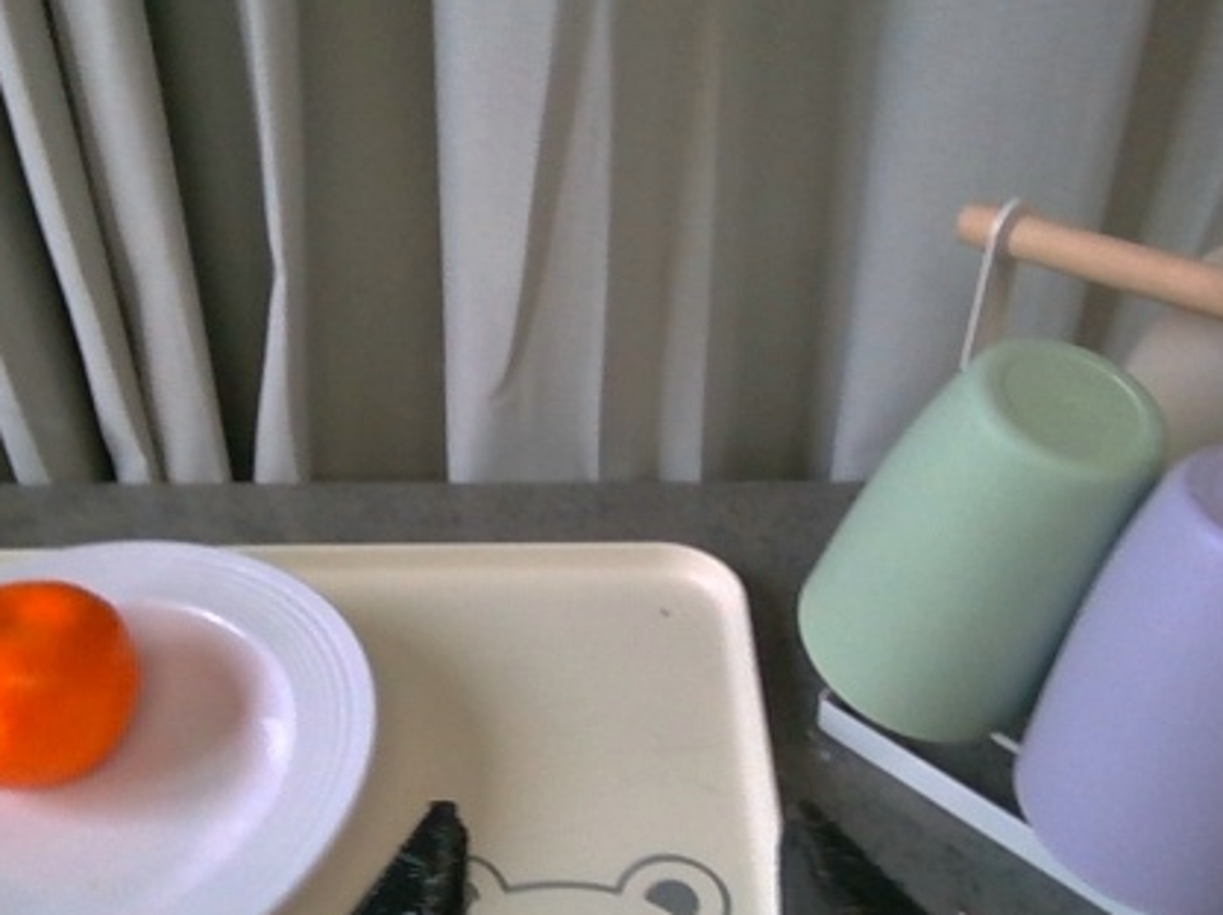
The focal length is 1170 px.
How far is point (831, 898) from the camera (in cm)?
8.5
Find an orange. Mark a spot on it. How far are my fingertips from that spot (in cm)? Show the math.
Where the fingertips would meet: at (620, 836), depth ≈ 10.0 cm
Orange: at (21, 675), depth ≈ 37.9 cm
Ahead = object depth - fingertip depth = 37.9 - 10.0 = 27.9 cm
Right of the fingertips ≈ -17.3 cm
Down from the fingertips ≈ 1.1 cm
Distance = √(ahead² + right² + down²) = √(27.9² + (-17.3)² + 1.1²) = 32.8 cm
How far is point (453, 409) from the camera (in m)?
0.543
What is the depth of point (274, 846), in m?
0.364
